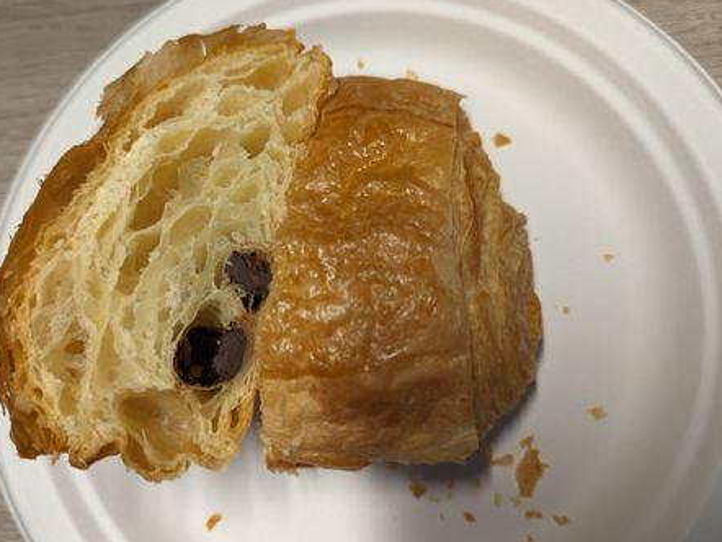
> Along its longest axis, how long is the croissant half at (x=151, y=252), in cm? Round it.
10 centimetres.
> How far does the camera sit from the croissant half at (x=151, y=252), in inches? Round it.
8 inches.
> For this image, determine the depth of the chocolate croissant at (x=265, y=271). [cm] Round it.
21 centimetres.
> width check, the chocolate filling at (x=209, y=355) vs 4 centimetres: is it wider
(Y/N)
N.
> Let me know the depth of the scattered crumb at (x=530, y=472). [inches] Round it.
9 inches.
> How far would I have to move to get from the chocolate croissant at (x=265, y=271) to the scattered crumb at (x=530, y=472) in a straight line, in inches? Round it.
3 inches.
